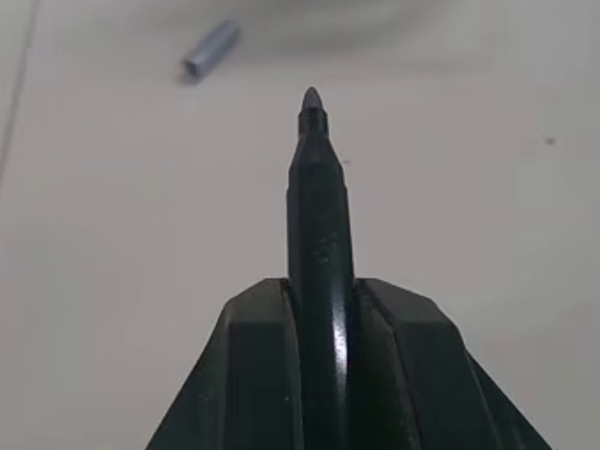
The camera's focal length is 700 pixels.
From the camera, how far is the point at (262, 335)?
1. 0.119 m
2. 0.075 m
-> 2. 0.075 m
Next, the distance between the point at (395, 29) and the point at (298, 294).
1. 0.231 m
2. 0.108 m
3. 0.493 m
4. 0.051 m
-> 1. 0.231 m
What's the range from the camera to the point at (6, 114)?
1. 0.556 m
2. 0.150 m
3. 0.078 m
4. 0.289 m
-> 4. 0.289 m
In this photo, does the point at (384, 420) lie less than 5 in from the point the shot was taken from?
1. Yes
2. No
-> 1. Yes
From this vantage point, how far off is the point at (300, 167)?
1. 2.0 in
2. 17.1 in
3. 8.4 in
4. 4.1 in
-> 4. 4.1 in
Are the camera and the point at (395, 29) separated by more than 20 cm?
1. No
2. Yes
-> 2. Yes
